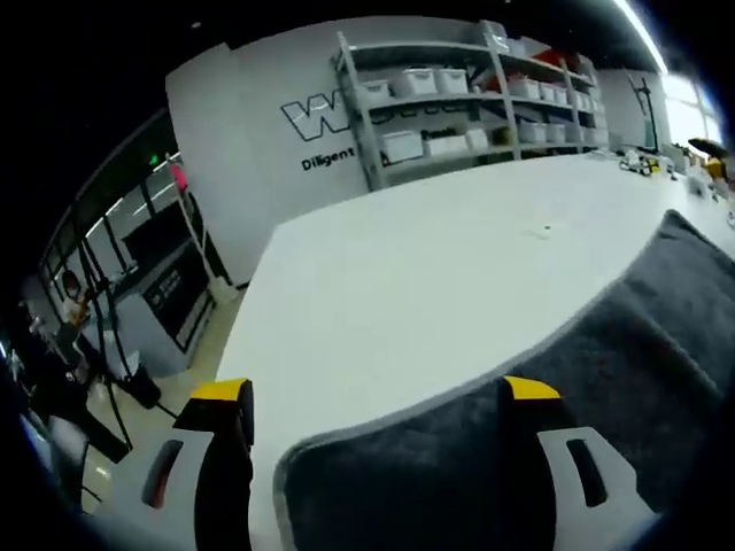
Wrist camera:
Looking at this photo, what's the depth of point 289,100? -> 209cm
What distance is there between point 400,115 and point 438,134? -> 48cm
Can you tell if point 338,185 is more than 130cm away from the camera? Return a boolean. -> true
